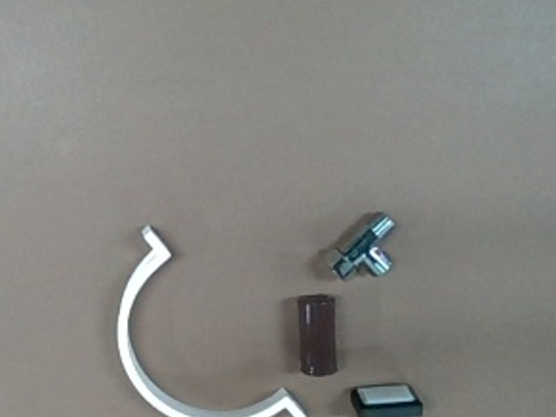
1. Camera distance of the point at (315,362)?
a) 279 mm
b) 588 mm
b) 588 mm
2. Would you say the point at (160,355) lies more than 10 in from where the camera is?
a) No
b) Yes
b) Yes
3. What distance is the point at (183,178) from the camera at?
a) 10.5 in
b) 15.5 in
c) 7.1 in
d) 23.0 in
d) 23.0 in
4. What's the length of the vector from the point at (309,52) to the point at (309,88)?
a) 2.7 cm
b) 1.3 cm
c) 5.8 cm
a) 2.7 cm
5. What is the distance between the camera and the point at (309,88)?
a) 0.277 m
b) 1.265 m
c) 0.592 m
c) 0.592 m
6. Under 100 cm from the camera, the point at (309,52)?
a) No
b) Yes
b) Yes
